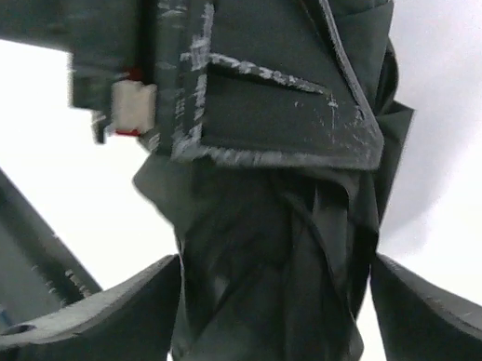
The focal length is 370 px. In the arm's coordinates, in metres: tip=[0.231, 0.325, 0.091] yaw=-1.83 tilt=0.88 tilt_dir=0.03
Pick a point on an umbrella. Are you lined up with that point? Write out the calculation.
Umbrella: at (273, 195)
Where the gripper would land if lowered vertically: (275, 262)
Gap right in the picture ~ 0.008 m
Gap up in the picture ~ 0.027 m
Picture right, in the arm's axes = (cos(yaw), sin(yaw)) = (cos(-1.83), sin(-1.83)) = (-0.256, -0.967)
Picture up, in the arm's axes = (-sin(yaw), cos(yaw)) = (0.967, -0.256)
Move = gap right * picture right + gap up * picture up = 0.008 * (-0.256, -0.967) + 0.027 * (0.967, -0.256) = (0.024, -0.015) m
Goal = tip + move = (0.231, 0.325) + (0.024, -0.015) = (0.255, 0.310) m
Distance to move = sqrt(0.024**2 + (-0.015)**2) = 0.028 m
Lined up (within 0.02 m)? 0.028 >= 0.02, so no
